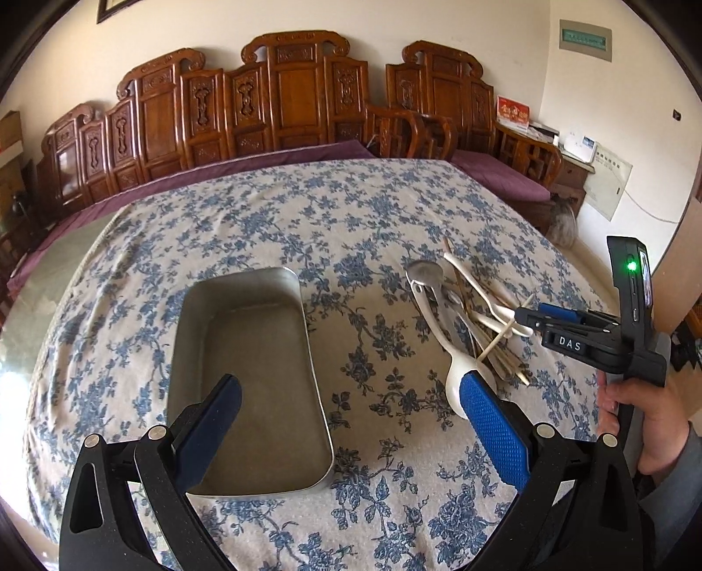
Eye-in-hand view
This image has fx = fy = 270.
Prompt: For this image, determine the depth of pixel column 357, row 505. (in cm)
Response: 16.6

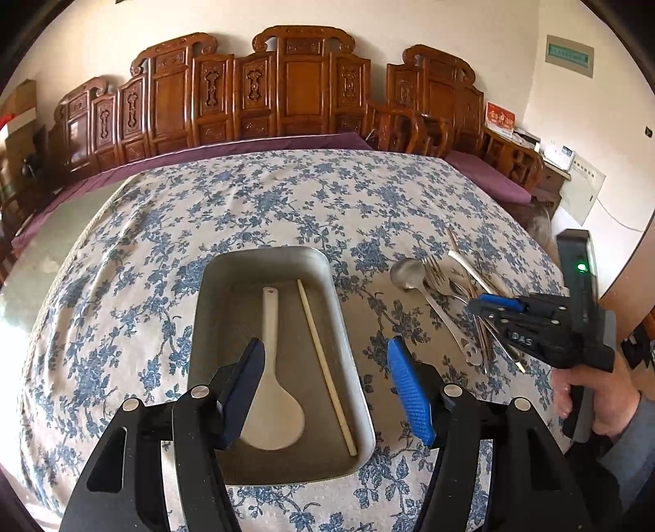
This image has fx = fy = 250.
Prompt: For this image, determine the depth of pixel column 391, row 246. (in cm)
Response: 35.6

